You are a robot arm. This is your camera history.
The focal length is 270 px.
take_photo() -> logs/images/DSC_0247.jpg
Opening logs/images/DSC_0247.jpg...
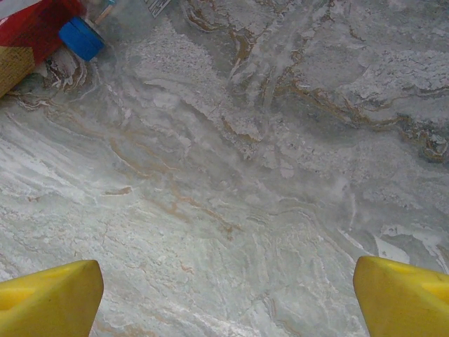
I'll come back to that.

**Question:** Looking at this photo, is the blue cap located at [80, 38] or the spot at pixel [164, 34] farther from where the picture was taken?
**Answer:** The spot at pixel [164, 34]

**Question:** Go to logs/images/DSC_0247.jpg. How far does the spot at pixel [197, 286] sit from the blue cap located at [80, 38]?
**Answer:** 8.9 inches

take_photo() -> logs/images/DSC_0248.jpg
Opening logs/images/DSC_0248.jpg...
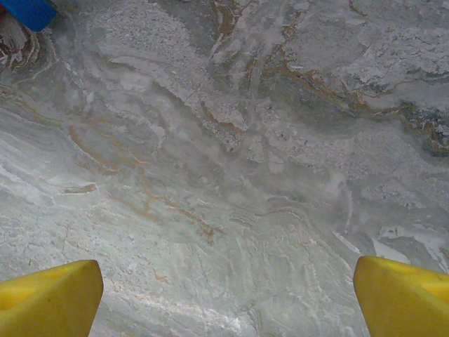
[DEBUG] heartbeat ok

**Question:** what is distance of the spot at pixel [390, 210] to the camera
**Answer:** 7.9 inches

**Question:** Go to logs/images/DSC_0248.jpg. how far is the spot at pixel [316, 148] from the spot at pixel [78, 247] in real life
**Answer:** 7.6 inches

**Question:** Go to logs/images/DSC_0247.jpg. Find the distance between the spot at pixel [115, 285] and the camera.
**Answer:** 9.2 inches

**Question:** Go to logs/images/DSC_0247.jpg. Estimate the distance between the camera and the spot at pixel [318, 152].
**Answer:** 9.2 inches

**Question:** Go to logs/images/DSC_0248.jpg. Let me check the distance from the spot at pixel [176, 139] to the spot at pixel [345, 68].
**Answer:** 5.5 inches

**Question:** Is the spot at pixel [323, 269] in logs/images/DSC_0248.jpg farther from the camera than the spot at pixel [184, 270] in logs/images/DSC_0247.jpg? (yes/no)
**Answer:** No

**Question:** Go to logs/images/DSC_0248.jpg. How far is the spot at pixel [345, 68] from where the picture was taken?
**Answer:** 8.2 inches

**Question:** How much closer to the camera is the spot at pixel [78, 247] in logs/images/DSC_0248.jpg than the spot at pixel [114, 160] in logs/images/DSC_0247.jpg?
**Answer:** 1.7 inches

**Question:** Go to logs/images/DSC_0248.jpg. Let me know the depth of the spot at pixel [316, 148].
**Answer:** 8.0 inches

